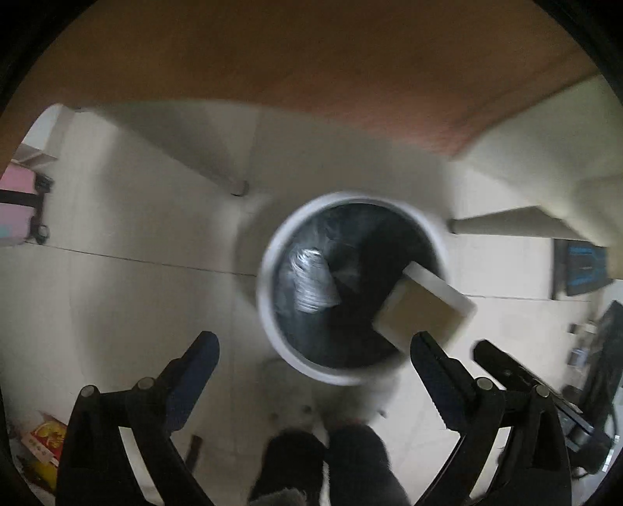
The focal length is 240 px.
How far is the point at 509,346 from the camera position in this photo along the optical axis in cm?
47.5
